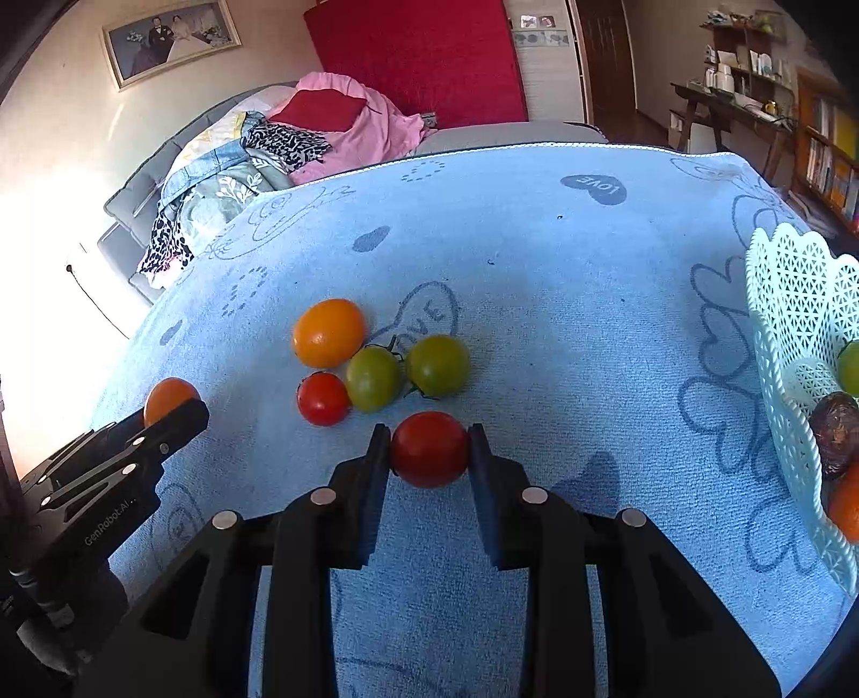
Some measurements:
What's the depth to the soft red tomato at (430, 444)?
roughly 110 millimetres
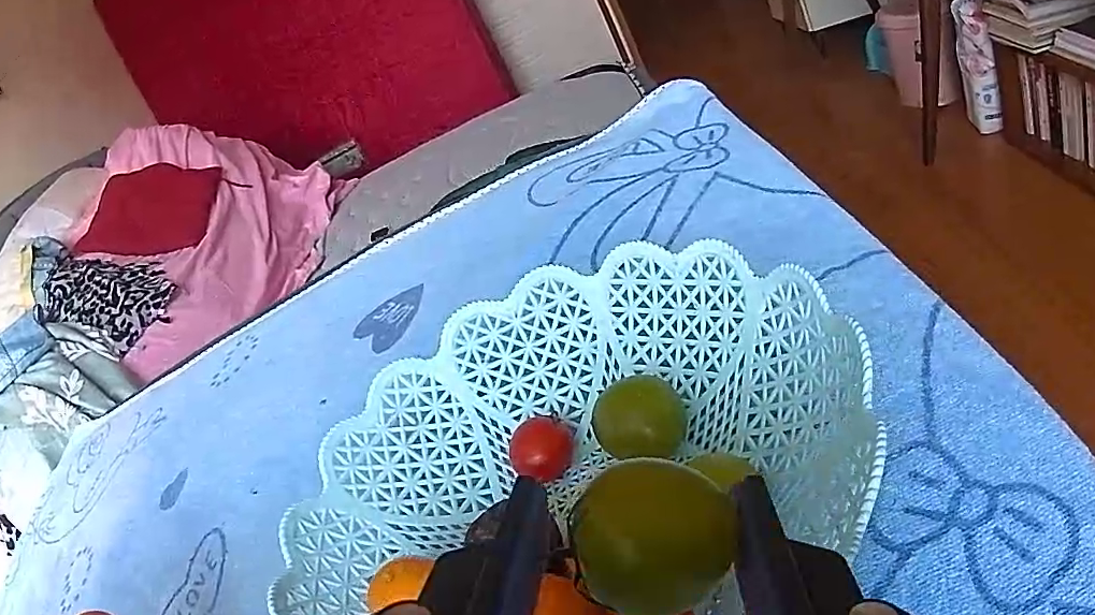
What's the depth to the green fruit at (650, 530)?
roughly 108 millimetres
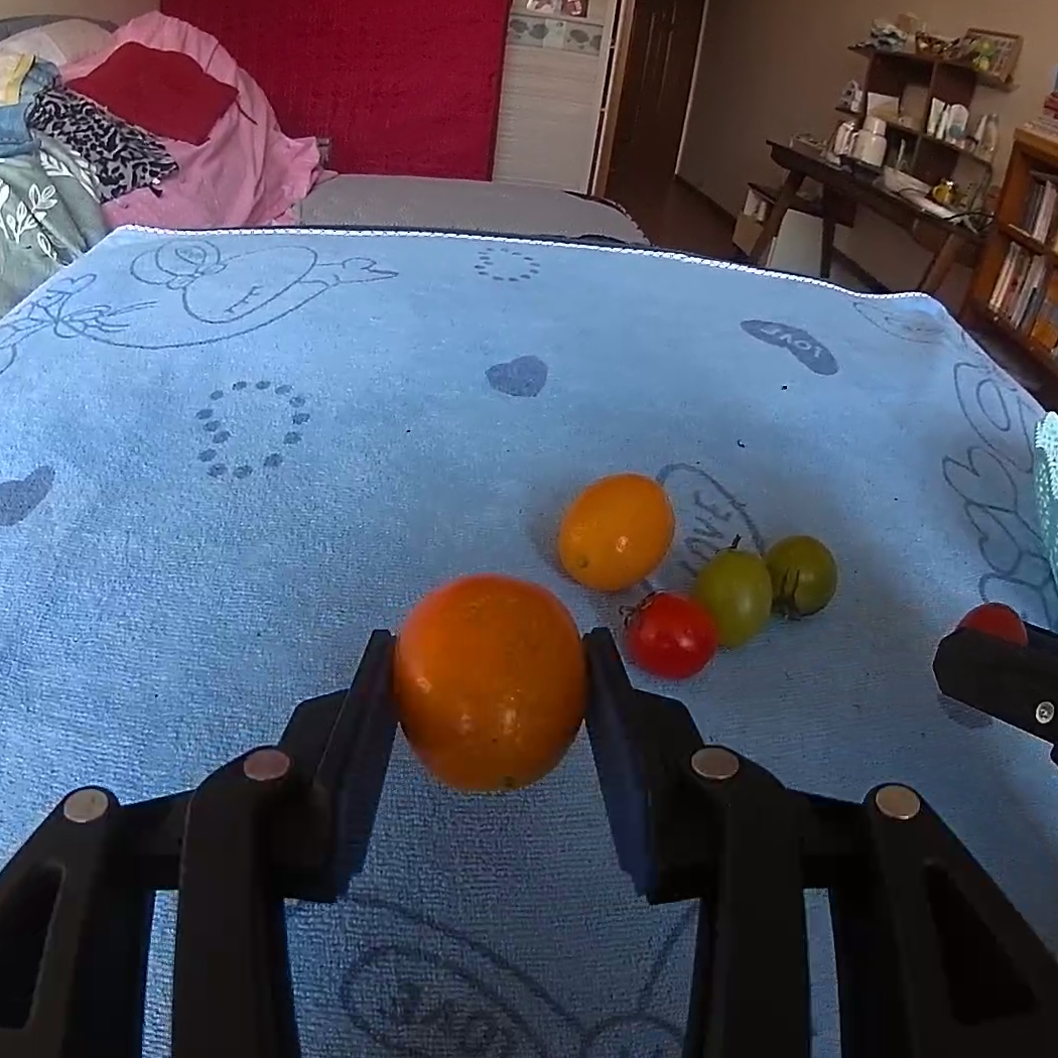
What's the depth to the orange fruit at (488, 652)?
roughly 102 millimetres
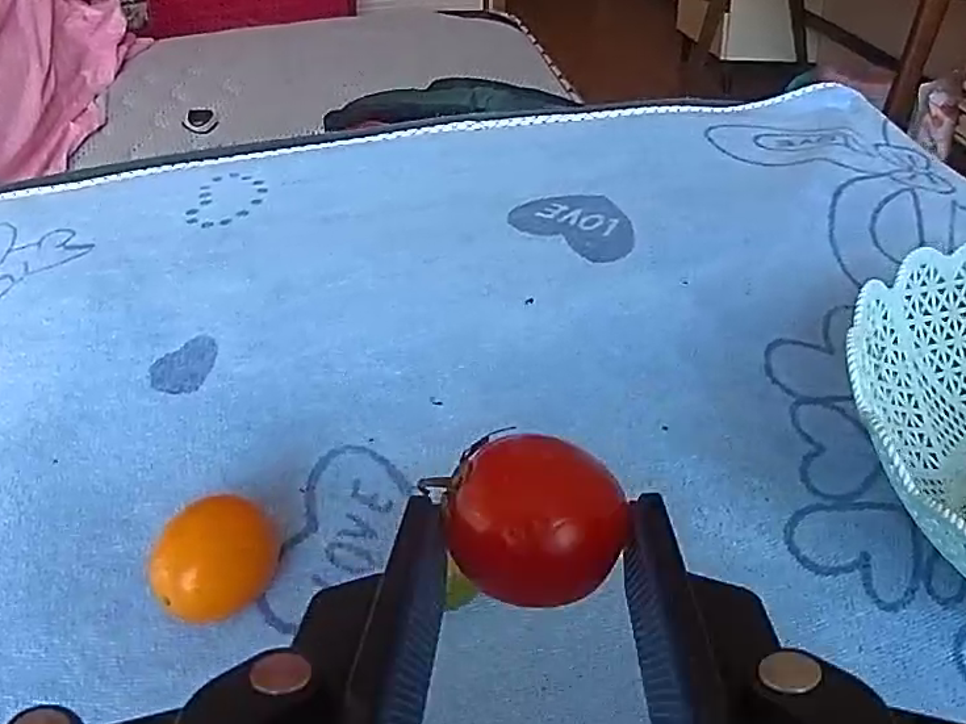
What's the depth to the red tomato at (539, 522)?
roughly 111 millimetres
